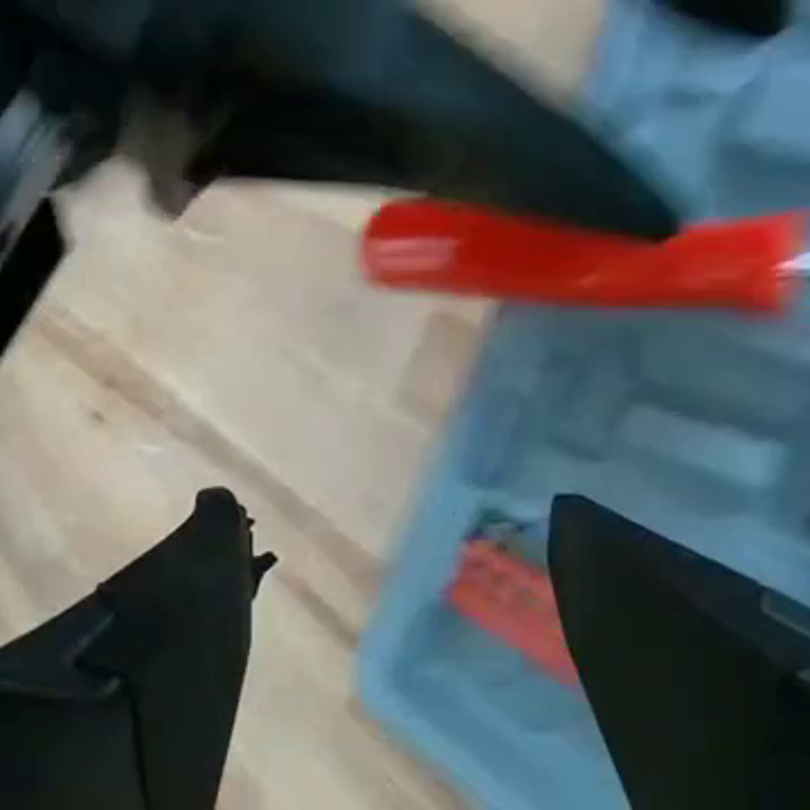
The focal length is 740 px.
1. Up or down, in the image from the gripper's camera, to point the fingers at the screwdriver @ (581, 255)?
up
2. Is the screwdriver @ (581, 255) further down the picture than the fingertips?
no
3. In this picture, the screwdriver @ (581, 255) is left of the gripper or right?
right
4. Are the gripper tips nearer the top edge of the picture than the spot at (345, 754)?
yes
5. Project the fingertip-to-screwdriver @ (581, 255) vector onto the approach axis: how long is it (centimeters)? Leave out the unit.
4
